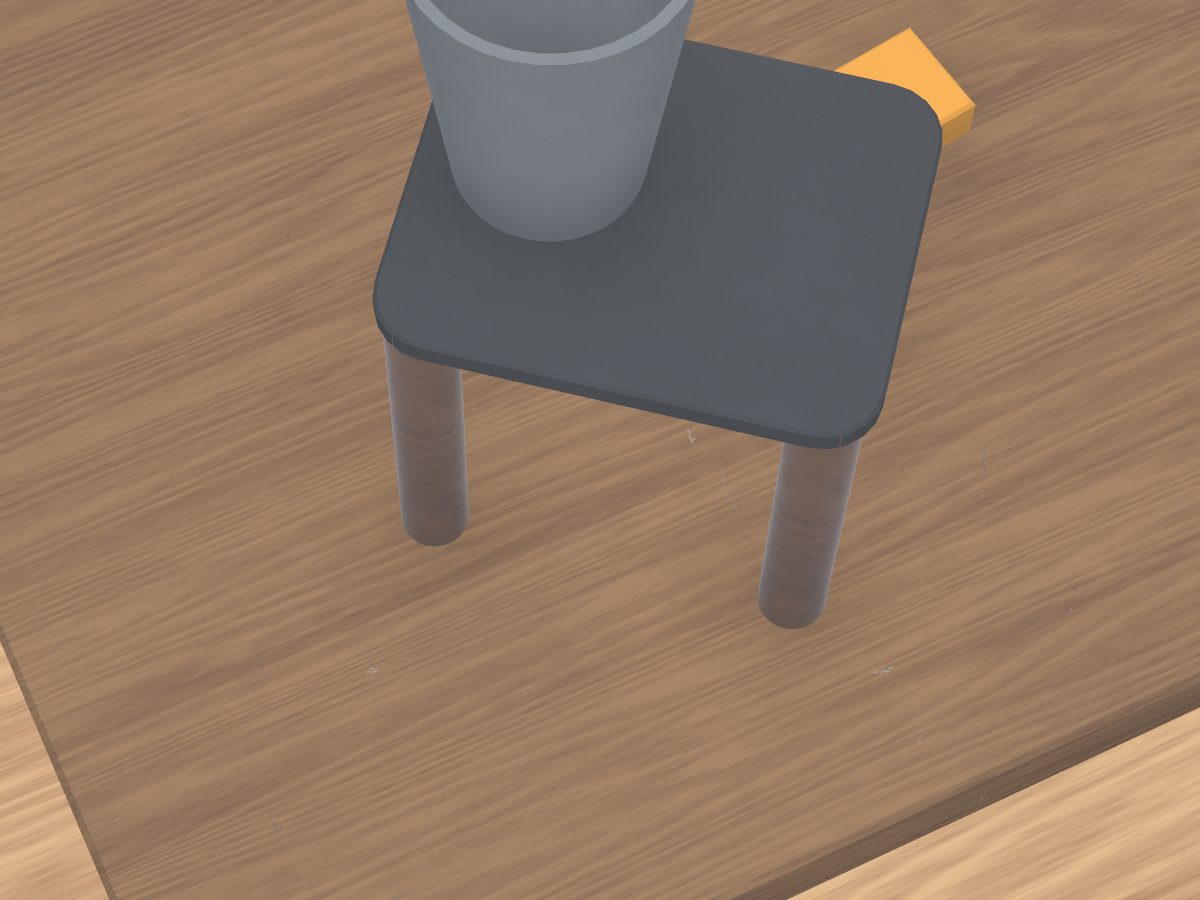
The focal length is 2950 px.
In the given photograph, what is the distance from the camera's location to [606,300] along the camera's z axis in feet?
2.31

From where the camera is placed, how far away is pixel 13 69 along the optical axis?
2.858 feet

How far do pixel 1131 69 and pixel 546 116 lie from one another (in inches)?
11.40

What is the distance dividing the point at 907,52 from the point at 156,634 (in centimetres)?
27.5

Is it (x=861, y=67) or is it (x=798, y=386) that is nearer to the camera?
(x=798, y=386)

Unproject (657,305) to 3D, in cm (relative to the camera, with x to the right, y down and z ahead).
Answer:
(1.4, -3.5, 70.5)

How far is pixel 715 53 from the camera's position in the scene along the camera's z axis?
0.74 meters

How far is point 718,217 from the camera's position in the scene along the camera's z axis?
71.6 cm

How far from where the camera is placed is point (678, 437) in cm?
82.2

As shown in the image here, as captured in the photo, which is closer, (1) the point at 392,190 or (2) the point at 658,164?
(2) the point at 658,164

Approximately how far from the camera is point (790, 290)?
707 millimetres

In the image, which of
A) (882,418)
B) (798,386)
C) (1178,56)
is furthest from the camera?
(1178,56)

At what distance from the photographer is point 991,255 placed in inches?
33.44

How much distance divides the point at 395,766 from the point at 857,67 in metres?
0.25

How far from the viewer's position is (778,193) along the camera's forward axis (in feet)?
2.36

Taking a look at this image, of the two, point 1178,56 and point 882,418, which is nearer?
point 882,418

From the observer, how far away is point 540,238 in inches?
27.97

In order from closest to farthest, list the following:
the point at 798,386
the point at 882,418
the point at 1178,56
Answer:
the point at 798,386
the point at 882,418
the point at 1178,56

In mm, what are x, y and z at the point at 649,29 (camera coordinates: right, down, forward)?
(11, -90, 629)

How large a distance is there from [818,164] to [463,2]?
0.321 feet

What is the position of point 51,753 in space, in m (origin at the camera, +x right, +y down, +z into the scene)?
(-0.145, 0.080, 0.779)

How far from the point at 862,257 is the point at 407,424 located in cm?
12.2

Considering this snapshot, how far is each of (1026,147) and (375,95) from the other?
0.631ft
